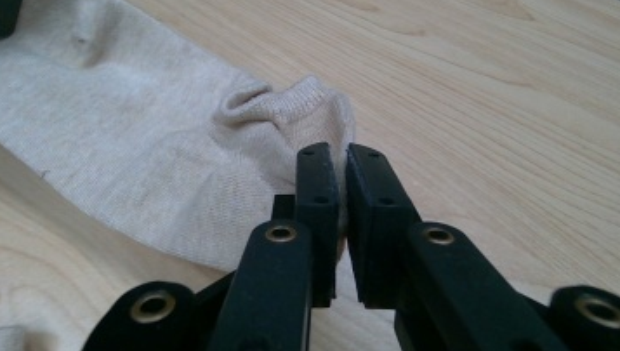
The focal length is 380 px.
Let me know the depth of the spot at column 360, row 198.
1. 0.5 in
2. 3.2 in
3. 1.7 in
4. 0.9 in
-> 2. 3.2 in
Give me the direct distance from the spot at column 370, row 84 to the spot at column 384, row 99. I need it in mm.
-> 12 mm
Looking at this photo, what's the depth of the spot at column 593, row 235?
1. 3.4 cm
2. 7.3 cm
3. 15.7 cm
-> 3. 15.7 cm
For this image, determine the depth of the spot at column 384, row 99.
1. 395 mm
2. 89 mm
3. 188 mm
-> 3. 188 mm
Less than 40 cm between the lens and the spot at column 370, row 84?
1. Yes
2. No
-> 1. Yes
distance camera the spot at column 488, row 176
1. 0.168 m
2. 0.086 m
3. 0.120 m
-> 1. 0.168 m
